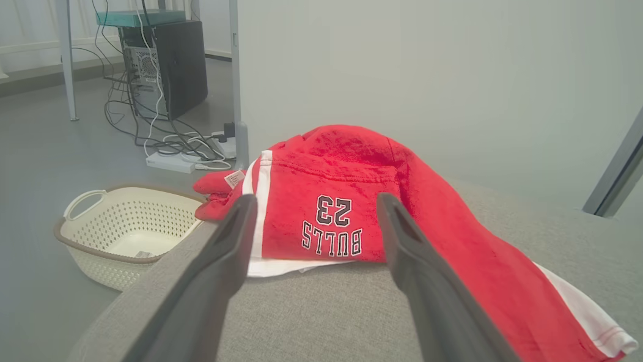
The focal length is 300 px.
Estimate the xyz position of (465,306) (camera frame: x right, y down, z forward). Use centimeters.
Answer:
(3.2, 2.8, 6.5)

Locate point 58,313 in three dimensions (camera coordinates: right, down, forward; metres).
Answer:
(-0.605, 0.307, 0.667)

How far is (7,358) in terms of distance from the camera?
0.566 m

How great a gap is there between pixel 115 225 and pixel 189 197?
0.838ft

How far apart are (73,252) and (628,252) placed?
3.254ft

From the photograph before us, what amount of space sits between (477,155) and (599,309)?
0.516m

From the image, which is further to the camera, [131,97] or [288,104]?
[131,97]

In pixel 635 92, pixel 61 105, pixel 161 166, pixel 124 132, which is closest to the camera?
pixel 635 92

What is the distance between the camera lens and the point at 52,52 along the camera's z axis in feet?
6.266

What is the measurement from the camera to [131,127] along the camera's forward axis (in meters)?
1.532

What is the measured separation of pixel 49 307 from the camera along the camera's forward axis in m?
0.677

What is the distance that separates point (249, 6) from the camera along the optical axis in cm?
79.2

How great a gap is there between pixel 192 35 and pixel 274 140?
112.1cm

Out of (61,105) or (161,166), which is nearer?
(161,166)

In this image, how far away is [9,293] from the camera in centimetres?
69.3

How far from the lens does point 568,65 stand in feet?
1.923

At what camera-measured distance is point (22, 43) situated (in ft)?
5.626
